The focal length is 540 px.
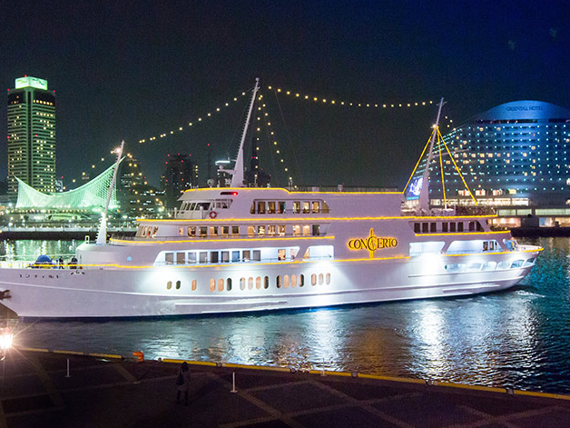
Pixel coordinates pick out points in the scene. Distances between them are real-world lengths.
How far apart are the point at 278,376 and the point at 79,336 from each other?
10.2 metres

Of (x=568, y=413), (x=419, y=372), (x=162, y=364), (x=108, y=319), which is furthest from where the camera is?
(x=108, y=319)

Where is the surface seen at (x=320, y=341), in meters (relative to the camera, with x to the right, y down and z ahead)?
(1.37, 4.94, 21.06)

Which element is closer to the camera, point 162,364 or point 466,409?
point 466,409

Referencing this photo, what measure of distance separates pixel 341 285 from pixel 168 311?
8478 mm

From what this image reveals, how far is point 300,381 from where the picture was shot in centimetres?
1388

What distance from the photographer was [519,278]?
1257 inches

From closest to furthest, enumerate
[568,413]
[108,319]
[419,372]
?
[568,413] < [419,372] < [108,319]

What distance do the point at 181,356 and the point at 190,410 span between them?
686 cm

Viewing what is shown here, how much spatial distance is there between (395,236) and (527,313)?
7444mm

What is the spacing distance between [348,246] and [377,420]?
15.4 m

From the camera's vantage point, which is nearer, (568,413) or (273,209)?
(568,413)

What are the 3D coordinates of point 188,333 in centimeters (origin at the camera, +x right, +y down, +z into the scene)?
(-393, 486, 2151)

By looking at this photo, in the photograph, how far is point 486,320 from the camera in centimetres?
2564

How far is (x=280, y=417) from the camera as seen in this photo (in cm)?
1150

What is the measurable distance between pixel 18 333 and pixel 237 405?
42.5 ft

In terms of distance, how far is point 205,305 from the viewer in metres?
23.9

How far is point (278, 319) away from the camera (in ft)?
79.9

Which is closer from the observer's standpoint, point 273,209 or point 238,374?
point 238,374

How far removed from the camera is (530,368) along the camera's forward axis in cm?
1868

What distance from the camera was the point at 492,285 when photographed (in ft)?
101

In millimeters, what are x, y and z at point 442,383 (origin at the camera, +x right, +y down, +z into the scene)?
(3908, 4241, 13765)

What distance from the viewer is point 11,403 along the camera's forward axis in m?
12.1
